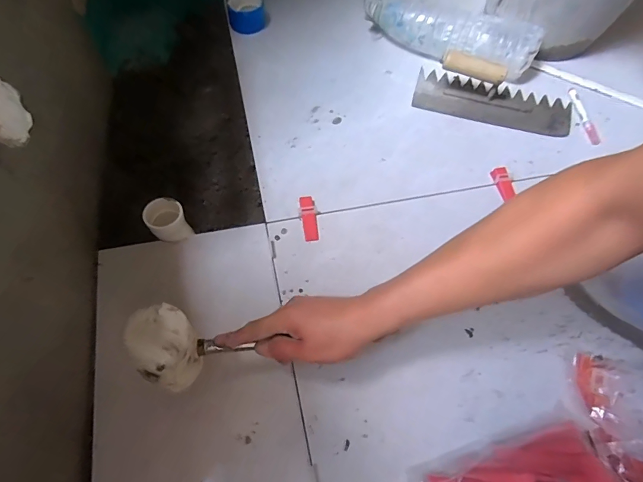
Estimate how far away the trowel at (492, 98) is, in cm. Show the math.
Edges: (416, 81), (571, 118)
Physical size ≈ 28.4 cm
Size in pixels = √((571 − 416)² + (118 − 81)²) = 159 px
Focal length ≈ 380 px
Depth = focal length × physical size / size in pixels = 380 × 28.4 / 159 = 67.9 cm
